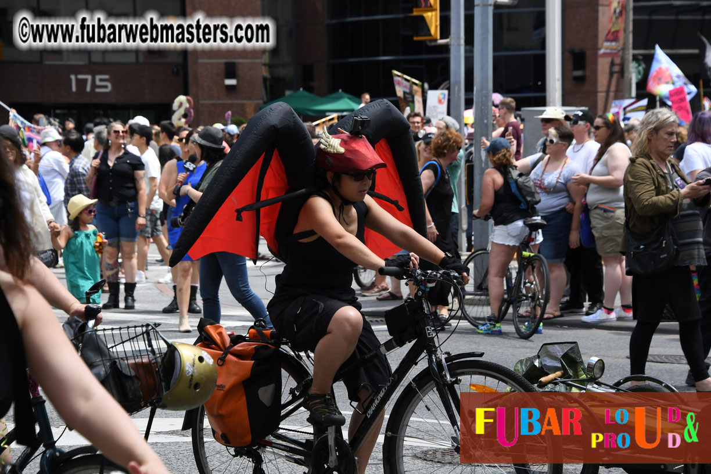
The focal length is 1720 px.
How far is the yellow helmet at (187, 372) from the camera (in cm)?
609.4
